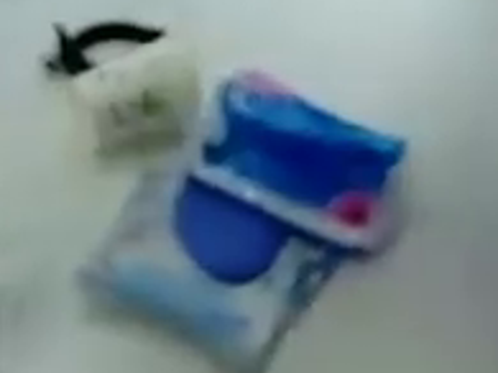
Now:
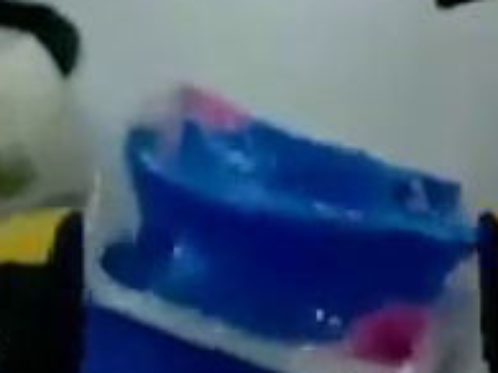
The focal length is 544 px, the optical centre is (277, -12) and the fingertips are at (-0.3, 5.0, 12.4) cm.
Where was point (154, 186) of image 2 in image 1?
[234, 113]
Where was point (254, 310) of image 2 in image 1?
[279, 185]
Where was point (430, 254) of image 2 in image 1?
[376, 160]
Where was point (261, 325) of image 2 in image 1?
[282, 194]
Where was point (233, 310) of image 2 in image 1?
[268, 184]
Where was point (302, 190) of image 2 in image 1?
[312, 127]
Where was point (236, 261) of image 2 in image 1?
[271, 157]
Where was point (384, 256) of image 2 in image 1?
[350, 160]
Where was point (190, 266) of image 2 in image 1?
[248, 157]
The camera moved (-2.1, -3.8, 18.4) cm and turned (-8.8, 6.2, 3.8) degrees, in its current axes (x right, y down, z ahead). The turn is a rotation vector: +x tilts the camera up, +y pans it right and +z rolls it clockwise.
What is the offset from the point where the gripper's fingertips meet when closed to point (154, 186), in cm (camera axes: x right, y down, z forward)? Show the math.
Same point in image 1: (234, 113)
Lens distortion: large, but it has little effect on this depth
Without the rotation = (234, 113) rotated by (8.8, -6.2, -3.8) degrees = (181, 33)
Disparity in y = 33 − 186 = -153 px
Pixels from centre = 33 − (-12) = 45 px
Depth = (focal length × move down − pixels from centre × move ahead) ÷ disparity = (544 × (-3.8) − 45 × 18.4) ÷ (-153) = (-2067.2 − 828) ÷ (-153) = -2895.2 ÷ (-153) = 18.9 cm
Right of the camera ≈ -4.6 cm
Down from the camera ≈ 7.4 cm
From the fingertips = (right, down, depth) − fingertips = (-4.6, 7.4, 18.9) − (-0.3, 5.0, 12.4) = (-4.3, 2.4, 6.5) cm
If I closed now, would that point be between the fingertips? no
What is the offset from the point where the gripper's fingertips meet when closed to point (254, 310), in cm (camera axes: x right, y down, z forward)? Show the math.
Same point in image 1: (279, 185)
Lens distortion: too large to triangulate
Estimated depth ≈ 16.8 cm
Right of the camera ≈ -0.8 cm
Down from the camera ≈ 11.4 cm
From the fingertips = (right, down, depth) − fingertips = (-0.8, 11.4, 16.8) − (-0.3, 5.0, 12.4) = (-0.5, 6.4, 4.4) cm
If I closed now, would that point be between the fingertips? no
